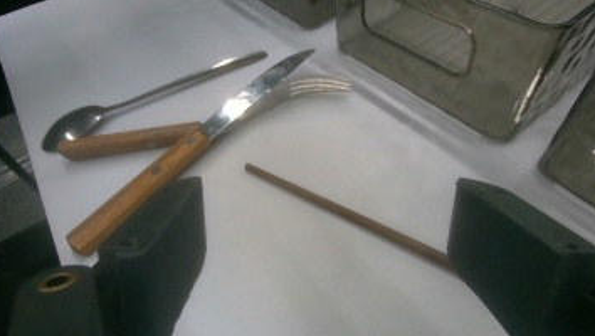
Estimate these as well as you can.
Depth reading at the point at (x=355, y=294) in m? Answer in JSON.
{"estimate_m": 0.173}
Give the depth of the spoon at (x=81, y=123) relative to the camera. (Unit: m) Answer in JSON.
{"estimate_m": 0.267}
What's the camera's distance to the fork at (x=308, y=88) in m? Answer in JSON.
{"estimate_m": 0.267}
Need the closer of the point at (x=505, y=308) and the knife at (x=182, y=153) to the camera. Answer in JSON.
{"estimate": "point at (x=505, y=308)"}
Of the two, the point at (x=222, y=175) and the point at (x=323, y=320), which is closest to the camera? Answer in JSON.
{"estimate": "point at (x=323, y=320)"}
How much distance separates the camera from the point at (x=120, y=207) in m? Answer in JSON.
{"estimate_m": 0.206}
